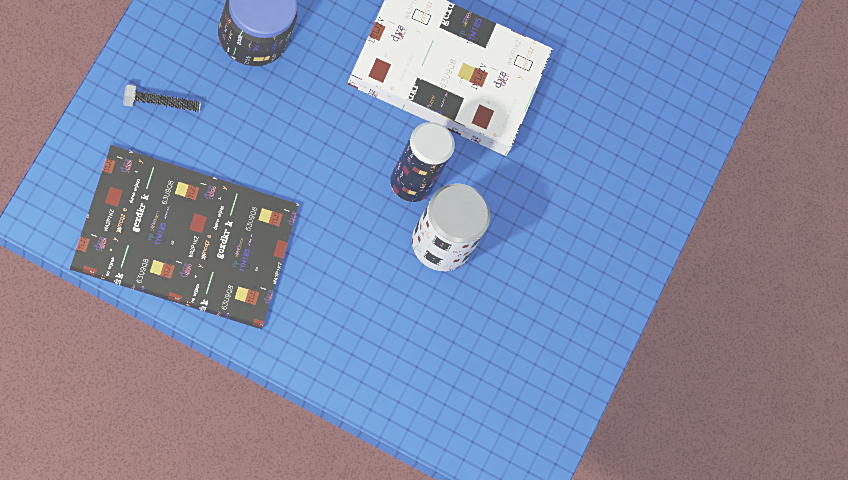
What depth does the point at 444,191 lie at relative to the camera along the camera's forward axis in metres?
3.072

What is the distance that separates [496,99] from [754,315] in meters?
0.896

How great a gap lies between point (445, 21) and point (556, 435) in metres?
0.533

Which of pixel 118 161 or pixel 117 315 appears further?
pixel 117 315

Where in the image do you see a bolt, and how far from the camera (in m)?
[158,99], 3.140 m

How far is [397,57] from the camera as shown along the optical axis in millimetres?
3209

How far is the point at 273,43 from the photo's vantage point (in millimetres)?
3138

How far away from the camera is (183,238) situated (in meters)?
3.089

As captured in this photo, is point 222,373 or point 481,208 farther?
point 222,373

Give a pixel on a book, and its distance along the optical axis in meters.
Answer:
[451, 69], 3.218 meters

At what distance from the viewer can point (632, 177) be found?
3249mm

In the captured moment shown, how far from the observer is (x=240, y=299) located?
10.097 ft

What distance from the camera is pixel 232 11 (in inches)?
122.60

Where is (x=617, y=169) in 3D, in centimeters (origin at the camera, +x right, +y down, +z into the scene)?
(24.0, -8.7, 324.9)

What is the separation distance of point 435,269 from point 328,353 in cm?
17.0

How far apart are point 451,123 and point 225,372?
0.726 m

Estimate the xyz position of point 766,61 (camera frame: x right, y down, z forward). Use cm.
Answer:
(43.6, -22.7, 334.3)

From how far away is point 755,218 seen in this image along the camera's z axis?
401.6 centimetres
